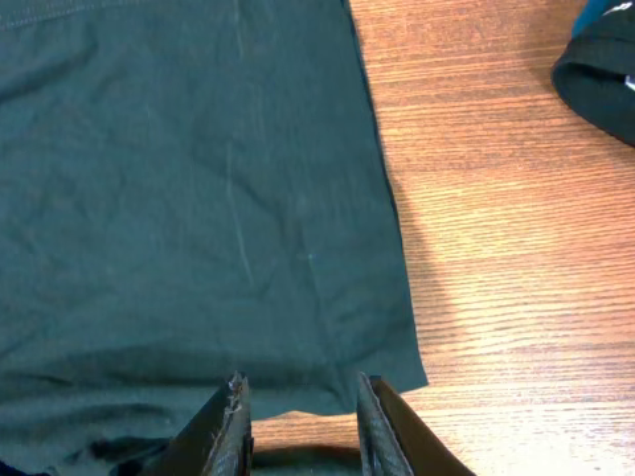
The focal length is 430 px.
> what depth is the point at (17, 403) at
In cm, please.
24.0 cm
> Less than 10 cm between the lens and the point at (265, 431)? Write 1 for yes and 0 for no.
0
> Please determine how far apart the point at (352, 134) and the point at (17, 403) are. In cm, please.
24.6 cm
> From where this photo was taken, how far away is the point at (380, 348)? In cm, please.
23.6 cm
> Is it more than 20 cm from the camera to the point at (349, 238)? Write 1 for yes and 0 for no.
1
> How far away from the viewer does the point at (377, 105) sit? In cm, please.
25.1 cm
> Could you tell me how far apart the point at (360, 48) and the point at (265, 431) really are? In cm, please.
22.8 cm
> Any idea how far the point at (380, 348) is from the point at (349, 238)? In cm, please.
6.3 cm
